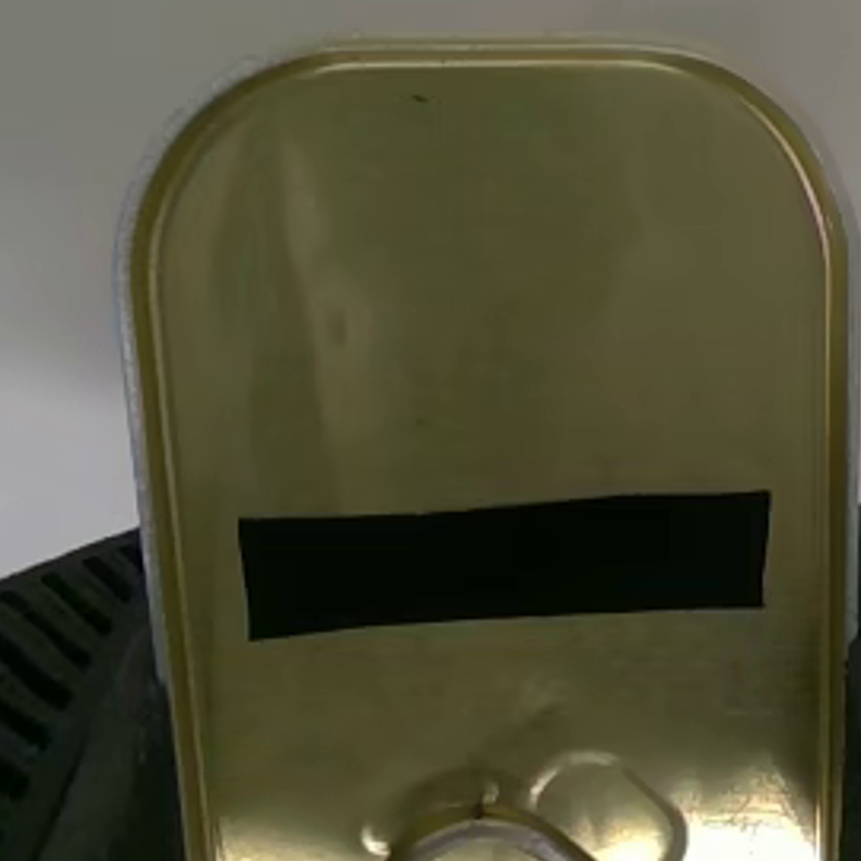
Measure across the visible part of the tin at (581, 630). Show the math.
Actual span ≈ 5.4 cm
Endpoints: (157, 630), (846, 630)
Apparent span = 846 - 157 = 689 px
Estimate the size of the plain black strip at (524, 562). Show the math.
Actual span ≈ 4.0 cm
Endpoints: (245, 580), (765, 548)
Apparent span = √((765 - 245)² + (580 - 548)²) = 521 px
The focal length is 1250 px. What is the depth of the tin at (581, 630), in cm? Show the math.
Depth = focal length · actual span / apparent span = 1250 · 5.4 / 689 = 9.8 cm
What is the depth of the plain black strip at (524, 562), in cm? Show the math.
Depth = focal length · actual span / apparent span = 1250 · 4.0 / 521 = 9.6 cm
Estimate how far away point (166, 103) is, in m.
0.162
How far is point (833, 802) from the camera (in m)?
0.102
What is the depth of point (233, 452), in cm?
9.4
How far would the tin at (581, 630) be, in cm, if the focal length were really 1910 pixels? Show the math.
Depth = focal length · actual span / apparent span = 1910 · 5.4 / 689 = 15.0 cm
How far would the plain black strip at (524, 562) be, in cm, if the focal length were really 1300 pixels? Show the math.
Depth = focal length · actual span / apparent span = 1300 · 4.0 / 521 = 10.0 cm
